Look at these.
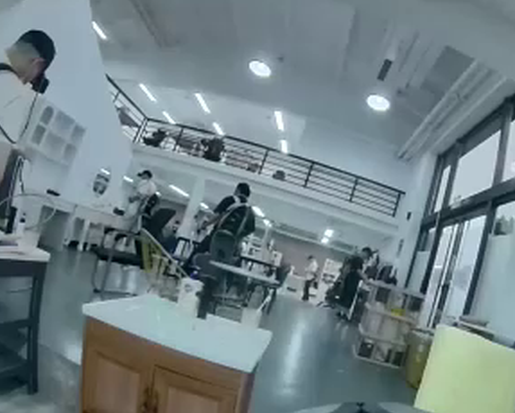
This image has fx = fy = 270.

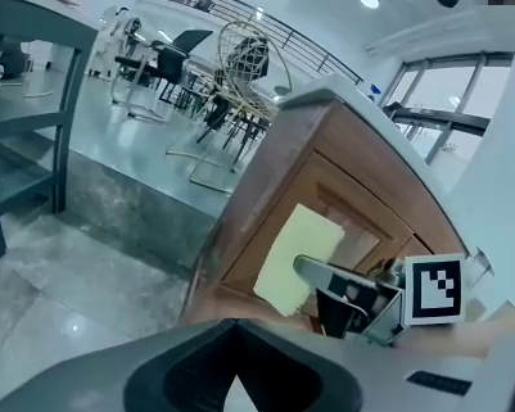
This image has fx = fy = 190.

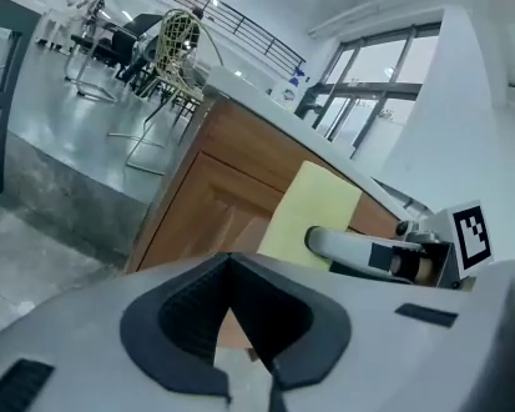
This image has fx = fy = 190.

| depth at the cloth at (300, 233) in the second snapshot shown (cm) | 26 |
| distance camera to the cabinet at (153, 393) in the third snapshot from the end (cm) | 77 |
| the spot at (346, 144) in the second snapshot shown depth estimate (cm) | 26 |
